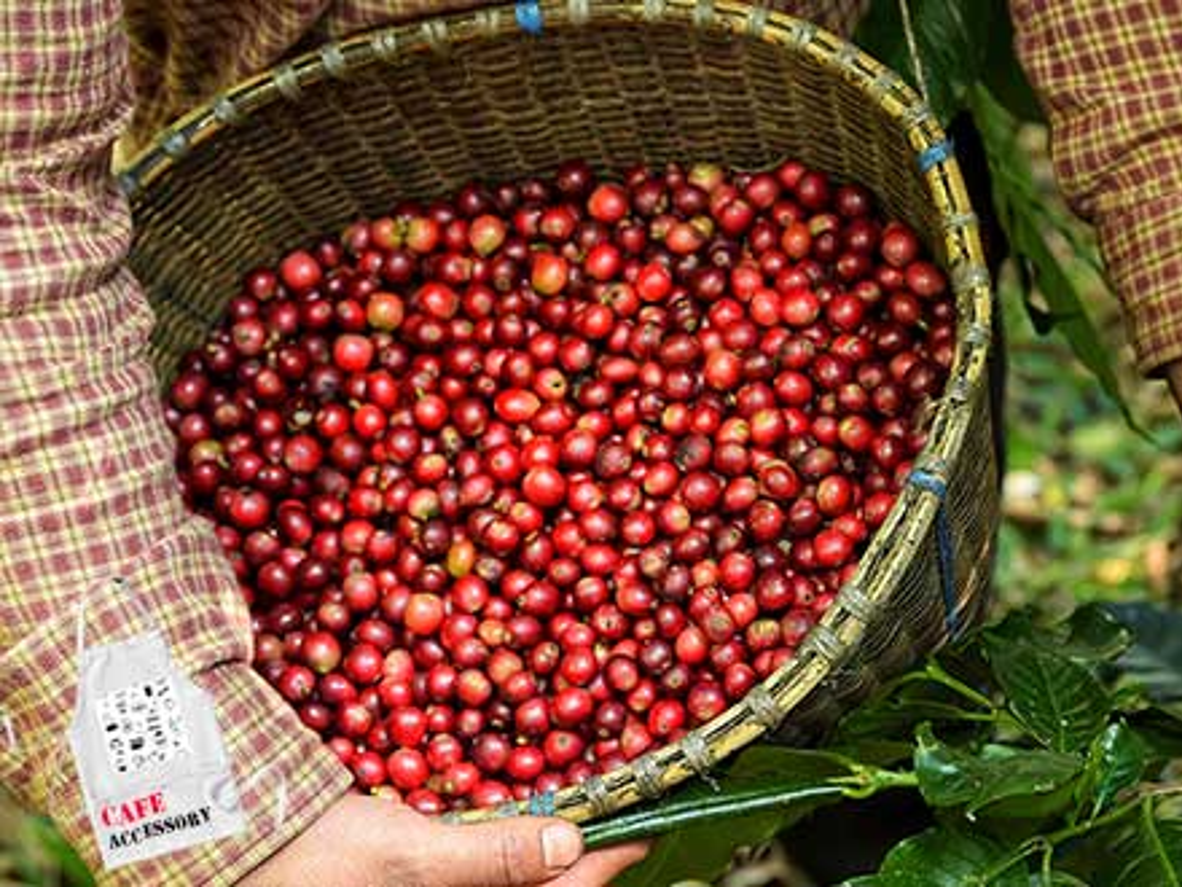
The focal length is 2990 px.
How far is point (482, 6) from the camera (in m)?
1.101
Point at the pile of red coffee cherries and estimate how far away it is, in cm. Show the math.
Position in the image: (560, 458)
Opposite edges: (248, 598), (946, 286)
Span in pixels = sqrt((946 - 248)^2 + (598 - 286)^2) = 765 px
Real span: about 29.0 cm
Distance from the camera = focal length * real span / span in pixels = 2990 * 29.0 / 765 = 113.3 cm
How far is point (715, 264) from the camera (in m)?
1.159
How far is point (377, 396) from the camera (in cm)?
116.6
